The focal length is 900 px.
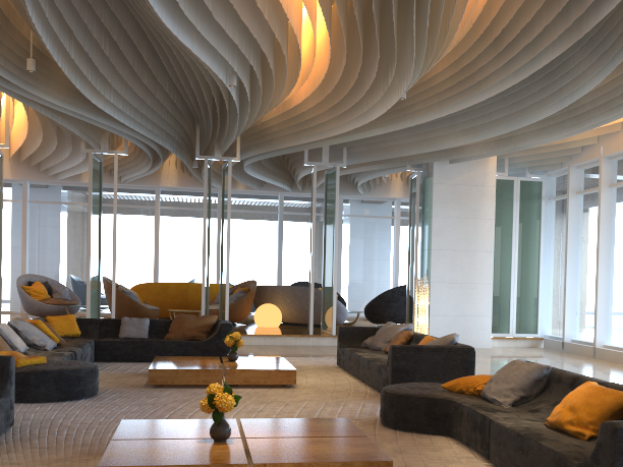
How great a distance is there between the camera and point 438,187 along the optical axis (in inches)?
672

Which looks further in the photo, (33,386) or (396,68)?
(396,68)

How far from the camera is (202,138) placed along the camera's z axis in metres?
18.8

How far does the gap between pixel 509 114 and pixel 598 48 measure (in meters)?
3.57

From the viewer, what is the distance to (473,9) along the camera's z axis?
8.90m

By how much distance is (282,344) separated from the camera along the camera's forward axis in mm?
16896

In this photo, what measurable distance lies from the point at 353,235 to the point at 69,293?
24.5 ft

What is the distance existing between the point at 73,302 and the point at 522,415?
646 inches

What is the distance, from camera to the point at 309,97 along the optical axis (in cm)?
1391

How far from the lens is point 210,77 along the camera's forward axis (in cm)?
1182

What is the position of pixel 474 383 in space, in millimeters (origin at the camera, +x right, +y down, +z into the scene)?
(1350, 1237, 7330)

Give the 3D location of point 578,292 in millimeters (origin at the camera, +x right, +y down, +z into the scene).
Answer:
(4989, 1087, 16460)

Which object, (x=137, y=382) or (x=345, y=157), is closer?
(x=137, y=382)

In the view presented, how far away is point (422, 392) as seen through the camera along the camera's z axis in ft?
24.2

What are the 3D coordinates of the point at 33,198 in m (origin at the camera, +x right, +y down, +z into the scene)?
(-6.92, -0.83, 23.68)

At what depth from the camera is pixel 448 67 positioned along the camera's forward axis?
37.4 feet

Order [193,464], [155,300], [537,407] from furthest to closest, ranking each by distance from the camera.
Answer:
[155,300], [537,407], [193,464]

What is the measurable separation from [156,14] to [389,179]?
53.0 feet

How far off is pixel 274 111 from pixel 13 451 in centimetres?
971

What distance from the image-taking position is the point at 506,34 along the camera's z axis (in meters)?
9.46

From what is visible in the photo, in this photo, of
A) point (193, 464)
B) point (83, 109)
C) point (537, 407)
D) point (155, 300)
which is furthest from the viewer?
point (155, 300)

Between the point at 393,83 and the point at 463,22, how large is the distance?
7.05 ft

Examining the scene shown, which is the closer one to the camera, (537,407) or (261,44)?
(537,407)
